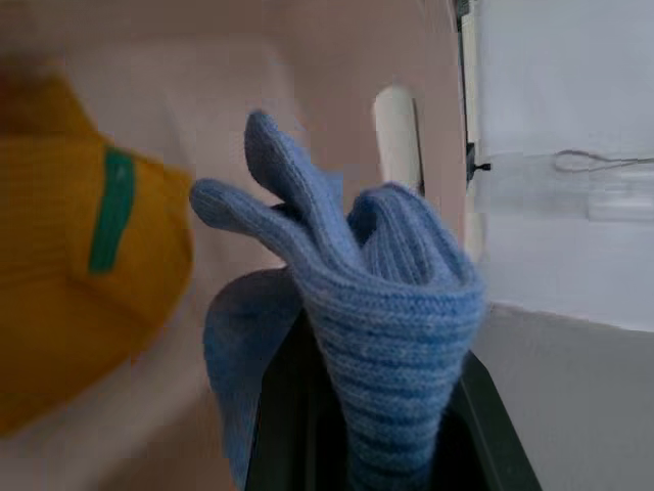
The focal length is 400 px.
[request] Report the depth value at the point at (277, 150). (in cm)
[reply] 7.6cm
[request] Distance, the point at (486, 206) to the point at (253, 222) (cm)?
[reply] 44.8cm
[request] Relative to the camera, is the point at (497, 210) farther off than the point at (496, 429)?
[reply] yes
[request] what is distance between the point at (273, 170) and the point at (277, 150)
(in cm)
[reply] 0.4cm
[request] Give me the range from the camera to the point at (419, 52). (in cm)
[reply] 17.3cm
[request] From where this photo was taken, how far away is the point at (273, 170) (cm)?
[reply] 7.7cm
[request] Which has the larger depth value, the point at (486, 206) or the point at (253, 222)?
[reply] the point at (486, 206)
